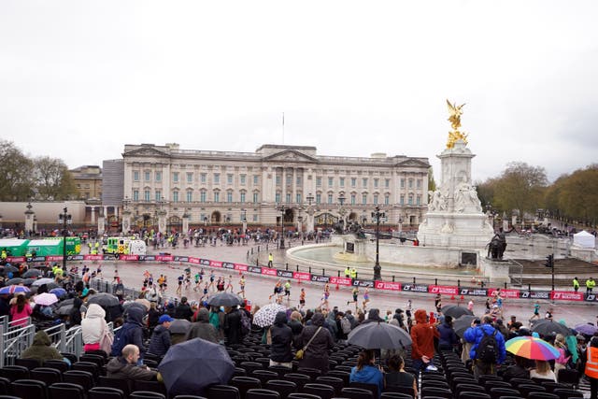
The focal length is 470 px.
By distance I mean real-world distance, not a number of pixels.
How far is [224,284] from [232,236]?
3410 centimetres

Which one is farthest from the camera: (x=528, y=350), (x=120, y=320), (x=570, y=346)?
(x=570, y=346)

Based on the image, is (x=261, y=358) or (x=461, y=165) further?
(x=461, y=165)

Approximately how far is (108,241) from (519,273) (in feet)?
121

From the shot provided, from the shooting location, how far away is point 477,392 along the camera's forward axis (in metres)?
7.30

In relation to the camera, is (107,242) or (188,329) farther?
(107,242)

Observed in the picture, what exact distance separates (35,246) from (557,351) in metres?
41.1

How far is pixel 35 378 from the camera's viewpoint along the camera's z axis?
7.05m

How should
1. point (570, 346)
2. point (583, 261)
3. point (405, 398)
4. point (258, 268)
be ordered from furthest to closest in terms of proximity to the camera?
point (583, 261), point (258, 268), point (570, 346), point (405, 398)

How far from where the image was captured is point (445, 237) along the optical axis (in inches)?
1694

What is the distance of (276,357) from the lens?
387 inches

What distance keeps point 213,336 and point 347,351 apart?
4.51 meters

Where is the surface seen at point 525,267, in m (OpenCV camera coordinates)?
(18.45, 5.55, 38.28)

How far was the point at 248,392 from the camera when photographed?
6.11 m

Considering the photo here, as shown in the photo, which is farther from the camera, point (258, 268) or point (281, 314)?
point (258, 268)

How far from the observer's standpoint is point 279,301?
24.5m

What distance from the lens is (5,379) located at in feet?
20.5

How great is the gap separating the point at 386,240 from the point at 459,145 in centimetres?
1914

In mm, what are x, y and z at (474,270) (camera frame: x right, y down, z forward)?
(13669, 5540, 36688)

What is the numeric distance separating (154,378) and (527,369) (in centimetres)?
763

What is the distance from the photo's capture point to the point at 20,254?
126ft

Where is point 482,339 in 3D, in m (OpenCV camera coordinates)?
(3.76, 2.87, 9.64)

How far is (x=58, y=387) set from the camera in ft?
20.3
